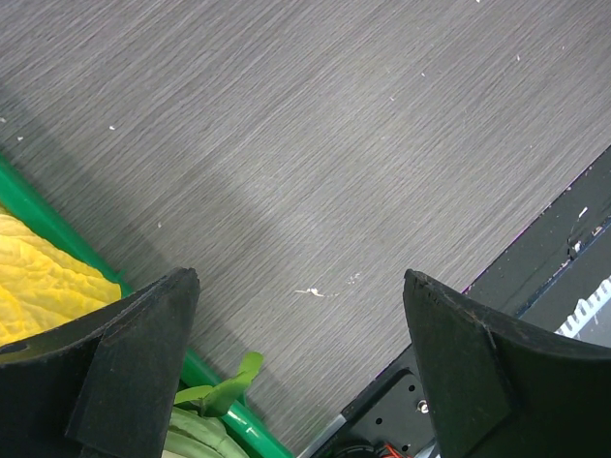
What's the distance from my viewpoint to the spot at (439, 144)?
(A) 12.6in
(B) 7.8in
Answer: A
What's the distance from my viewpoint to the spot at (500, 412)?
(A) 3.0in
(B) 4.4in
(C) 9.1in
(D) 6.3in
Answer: A
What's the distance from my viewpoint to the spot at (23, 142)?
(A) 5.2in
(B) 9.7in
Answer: B
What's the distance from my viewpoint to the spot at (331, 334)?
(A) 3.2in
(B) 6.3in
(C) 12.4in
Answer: C
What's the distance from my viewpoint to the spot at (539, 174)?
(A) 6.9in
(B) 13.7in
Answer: B
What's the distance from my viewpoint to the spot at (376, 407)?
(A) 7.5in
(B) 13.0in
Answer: B
